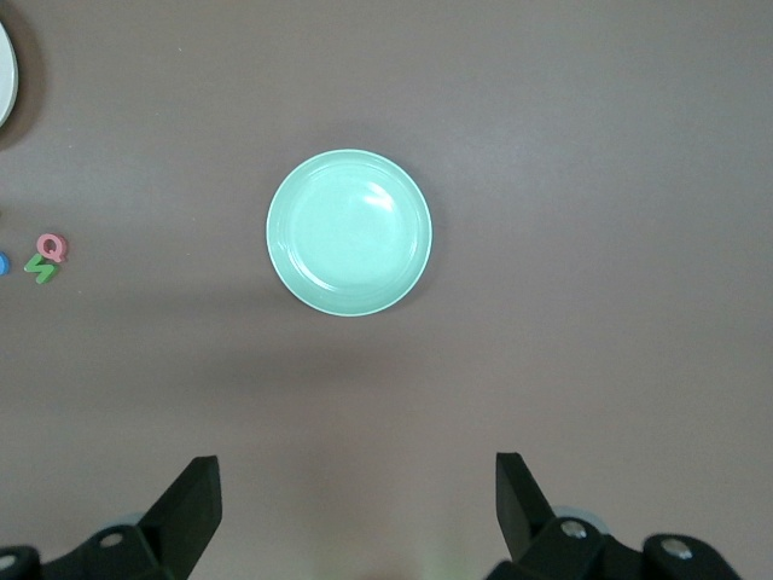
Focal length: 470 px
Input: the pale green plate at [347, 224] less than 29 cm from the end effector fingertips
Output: no
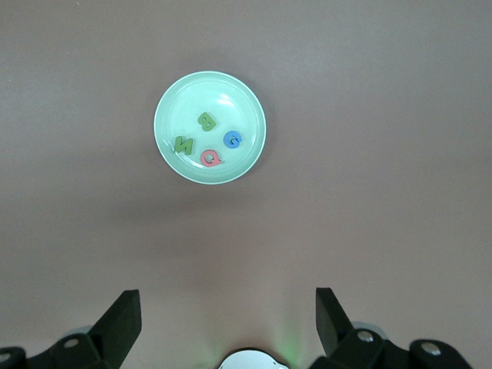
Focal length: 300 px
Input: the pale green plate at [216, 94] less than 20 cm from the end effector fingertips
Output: no
